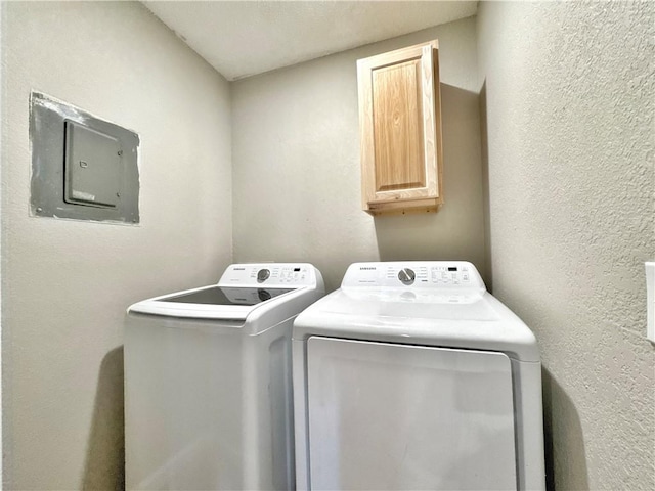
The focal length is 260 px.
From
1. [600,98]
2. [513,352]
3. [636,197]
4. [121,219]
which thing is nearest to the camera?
[636,197]

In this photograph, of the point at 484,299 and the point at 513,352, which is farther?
the point at 484,299

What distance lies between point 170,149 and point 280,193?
0.68 meters

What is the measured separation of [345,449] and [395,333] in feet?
1.21

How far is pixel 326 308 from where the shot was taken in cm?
89

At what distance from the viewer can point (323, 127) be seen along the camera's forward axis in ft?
5.55

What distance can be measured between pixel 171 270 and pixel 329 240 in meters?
0.91

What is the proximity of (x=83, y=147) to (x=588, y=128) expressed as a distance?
5.20ft

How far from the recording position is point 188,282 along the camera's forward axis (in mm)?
1510

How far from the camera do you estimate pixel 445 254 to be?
1459 mm

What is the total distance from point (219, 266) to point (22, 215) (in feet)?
3.23

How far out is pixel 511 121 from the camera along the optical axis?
956 millimetres

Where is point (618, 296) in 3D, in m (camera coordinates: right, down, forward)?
(0.51, 0.09, 0.45)

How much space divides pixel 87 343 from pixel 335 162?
151 centimetres

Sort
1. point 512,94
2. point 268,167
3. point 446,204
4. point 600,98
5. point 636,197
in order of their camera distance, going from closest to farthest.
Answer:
1. point 636,197
2. point 600,98
3. point 512,94
4. point 446,204
5. point 268,167

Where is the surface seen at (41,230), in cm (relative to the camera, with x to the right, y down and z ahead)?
(-100, -5, 90)

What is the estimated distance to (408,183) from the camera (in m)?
1.26

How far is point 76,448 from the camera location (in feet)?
3.21

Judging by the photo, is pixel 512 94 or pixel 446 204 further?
pixel 446 204

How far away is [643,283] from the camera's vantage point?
1.30ft

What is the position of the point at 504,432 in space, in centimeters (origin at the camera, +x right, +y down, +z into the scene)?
(42, 45, 62)

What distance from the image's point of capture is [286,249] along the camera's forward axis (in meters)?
1.76

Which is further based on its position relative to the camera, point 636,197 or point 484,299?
point 484,299
